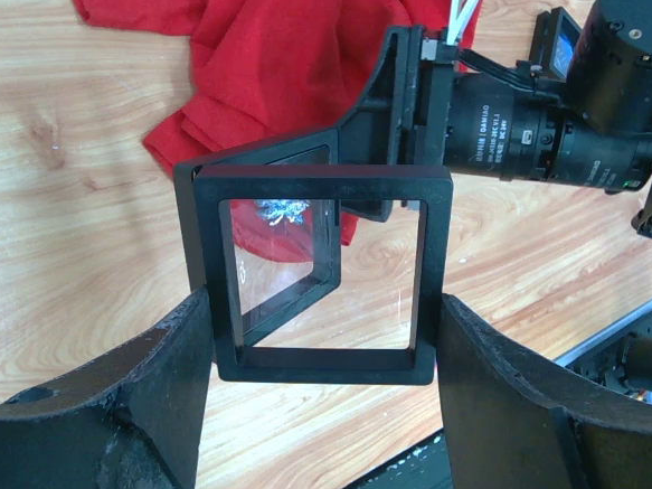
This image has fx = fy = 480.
* **closer: the spot at (x=284, y=404) or the spot at (x=531, y=150):** the spot at (x=531, y=150)
* **closer: the spot at (x=293, y=486) or the spot at (x=516, y=34):** the spot at (x=293, y=486)
* **closer: the spot at (x=255, y=134) or the spot at (x=432, y=118):** the spot at (x=432, y=118)
* **depth to the spot at (x=413, y=10):** 37.4 cm
* **spatial distance the spot at (x=531, y=150) to the spot at (x=413, y=10):** 18.8 cm
